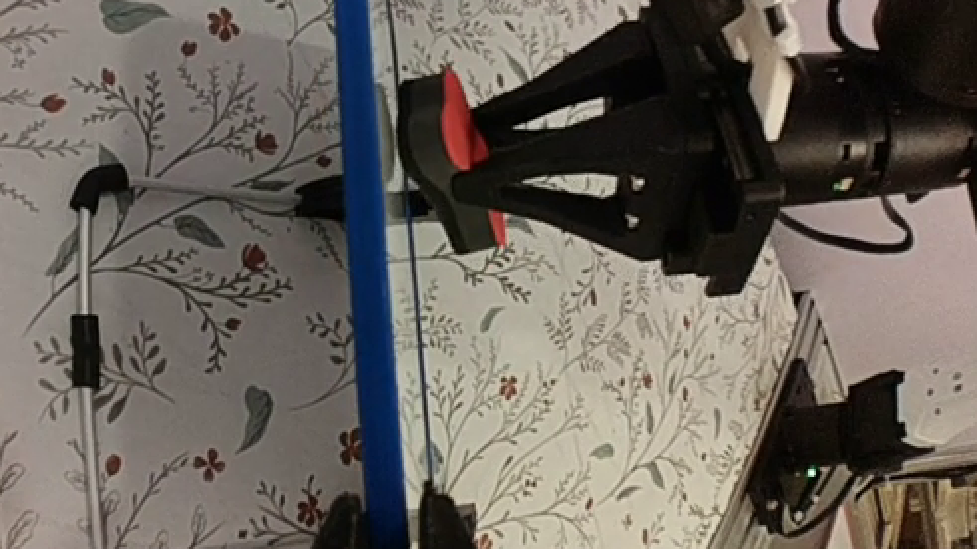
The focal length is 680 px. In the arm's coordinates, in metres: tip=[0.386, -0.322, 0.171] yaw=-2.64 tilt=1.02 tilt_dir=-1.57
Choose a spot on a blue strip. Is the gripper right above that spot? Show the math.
Blue strip: at (355, 70)
Spot straight below the gripper: (104, 462)
Offset right in the picture ≈ -0.014 m (measured in the arm's xy plane; from this camera angle, the point appears right of the landing spot)
Offset up in the picture ≈ 0.067 m
Picture right, in the arm's axes = (cos(yaw), sin(yaw)) = (cos(-2.64), sin(-2.64)) = (-0.877, -0.481)
Picture up, in the arm's axes = (-sin(yaw), cos(yaw)) = (0.481, -0.877)
Move = offset right × picture right + offset up × picture up = -0.014 × (-0.877, -0.481) + 0.067 × (0.481, -0.877) = (0.045, -0.052) m
New position = tip + move = (0.386, -0.322) + (0.045, -0.052) = (0.431, -0.374) m
Length of the move = √(0.045² + (-0.052)²) = 0.069 m
Lined up (within 0.02 m)? 0.069 ≥ 0.02, so no
